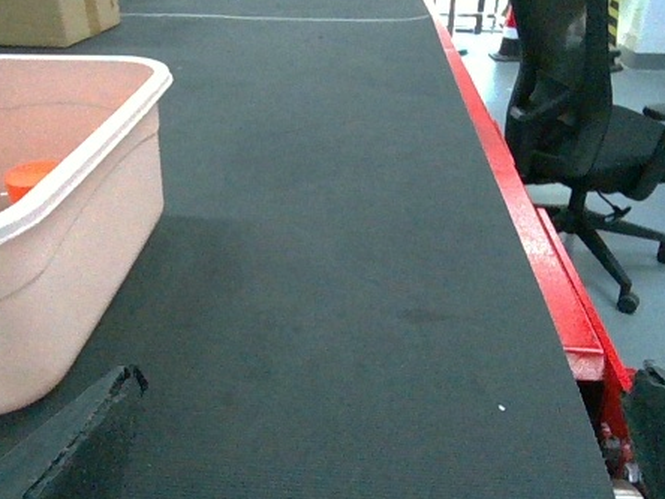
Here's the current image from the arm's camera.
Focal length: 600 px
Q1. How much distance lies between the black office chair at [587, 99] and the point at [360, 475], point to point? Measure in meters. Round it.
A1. They're about 1.44 m apart.

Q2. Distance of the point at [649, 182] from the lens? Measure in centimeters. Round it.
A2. I'd estimate 162 cm.

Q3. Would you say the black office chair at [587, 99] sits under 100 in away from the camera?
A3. Yep

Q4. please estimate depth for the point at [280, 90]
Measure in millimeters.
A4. Somewhere near 957 mm.

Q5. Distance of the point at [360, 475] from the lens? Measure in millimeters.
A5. Looks like 345 mm.

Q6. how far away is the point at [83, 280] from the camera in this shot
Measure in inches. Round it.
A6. The depth is 15 in.

